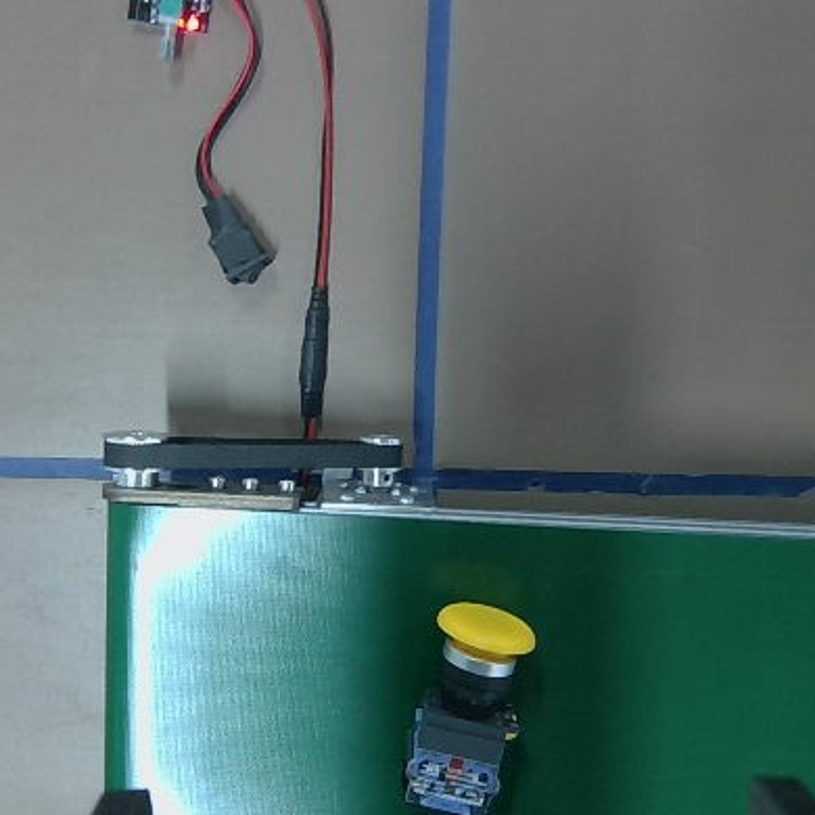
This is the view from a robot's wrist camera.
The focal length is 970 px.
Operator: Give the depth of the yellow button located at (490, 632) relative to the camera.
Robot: About 37.7 cm
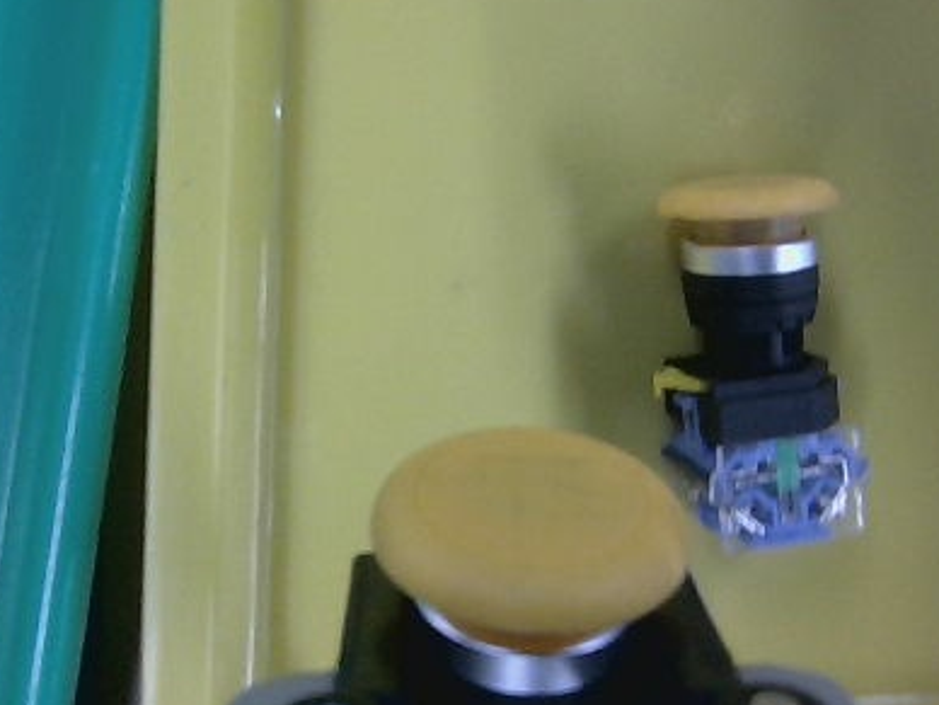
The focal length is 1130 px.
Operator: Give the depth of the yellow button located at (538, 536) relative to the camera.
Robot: About 14.4 cm
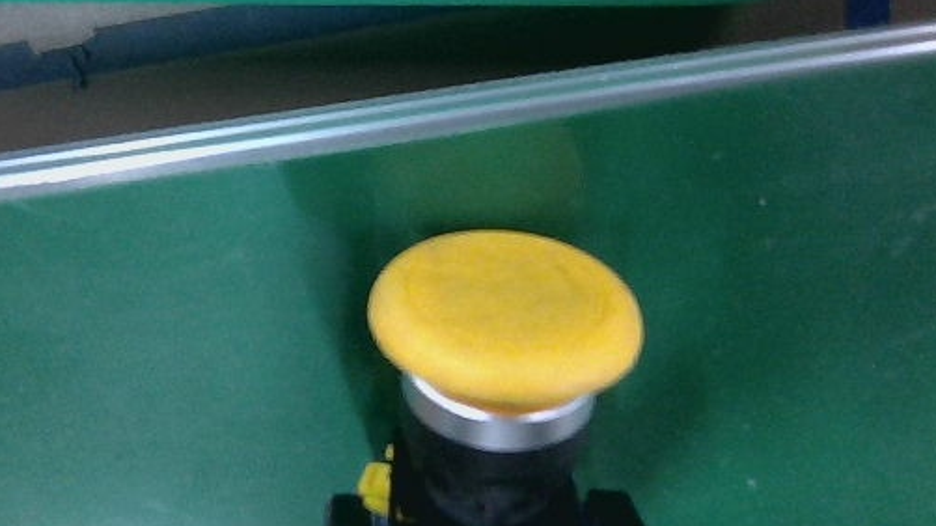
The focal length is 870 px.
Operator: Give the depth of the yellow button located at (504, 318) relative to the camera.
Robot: About 12.6 cm
